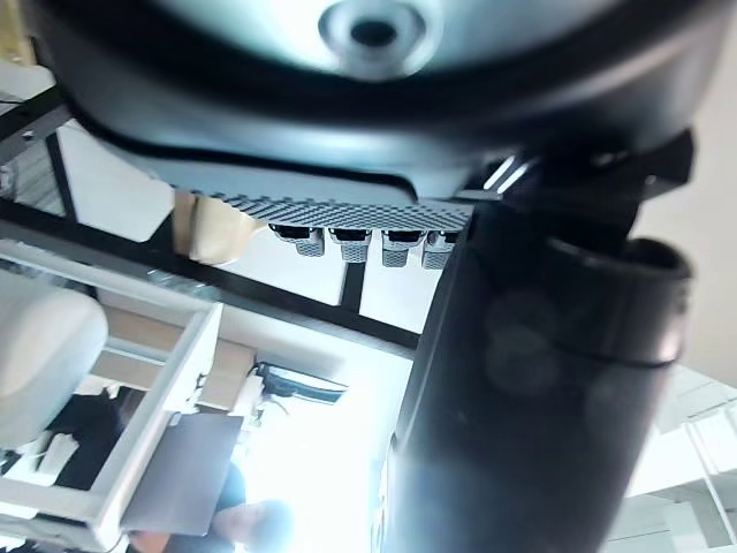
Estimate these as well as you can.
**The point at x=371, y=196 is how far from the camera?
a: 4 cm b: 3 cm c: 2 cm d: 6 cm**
d

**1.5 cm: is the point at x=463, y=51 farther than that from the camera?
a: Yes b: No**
a

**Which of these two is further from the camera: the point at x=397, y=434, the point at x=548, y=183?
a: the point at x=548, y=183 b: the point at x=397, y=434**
b

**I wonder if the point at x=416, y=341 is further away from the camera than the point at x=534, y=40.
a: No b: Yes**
b

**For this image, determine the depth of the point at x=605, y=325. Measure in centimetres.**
5 cm

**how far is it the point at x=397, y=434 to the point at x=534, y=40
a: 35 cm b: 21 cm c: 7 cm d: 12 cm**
c

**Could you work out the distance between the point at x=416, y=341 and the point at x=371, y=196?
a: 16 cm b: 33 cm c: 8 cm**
b

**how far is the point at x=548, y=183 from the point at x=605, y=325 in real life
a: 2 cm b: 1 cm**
a

